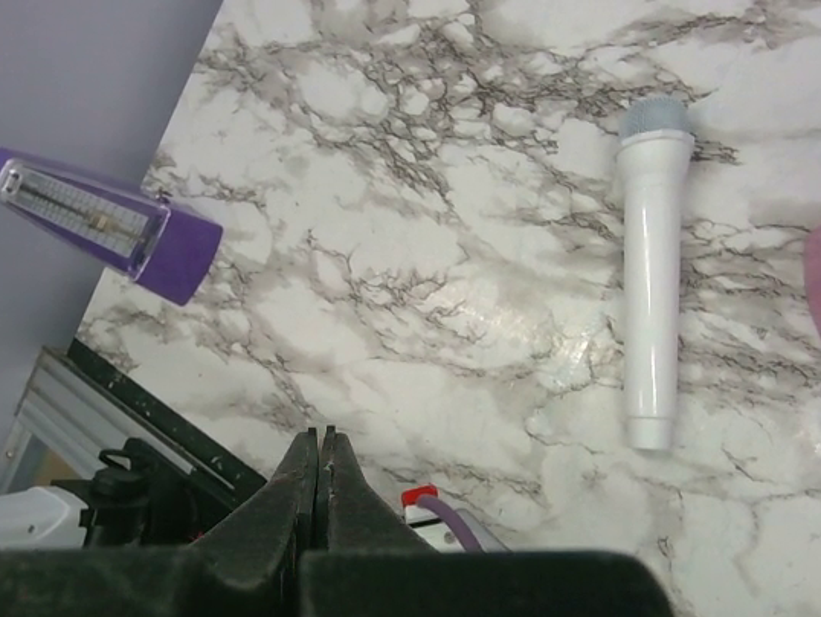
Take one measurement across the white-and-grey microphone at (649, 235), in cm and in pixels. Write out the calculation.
Real size ≈ 23.1 cm
Edges: (635, 448), (659, 96)
Size in the image = sqrt((659 - 635)^2 + (448 - 96)^2) = 353 px
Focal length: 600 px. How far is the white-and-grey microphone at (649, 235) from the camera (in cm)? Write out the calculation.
Depth = focal length * real size / size in the image = 600 * 23.1 / 353 = 39.3 cm
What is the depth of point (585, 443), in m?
0.42
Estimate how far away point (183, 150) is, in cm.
65.6
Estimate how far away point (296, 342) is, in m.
0.55
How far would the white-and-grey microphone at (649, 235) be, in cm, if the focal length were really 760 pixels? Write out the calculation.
Depth = focal length * real size / size in the image = 760 * 23.1 / 353 = 49.7 cm
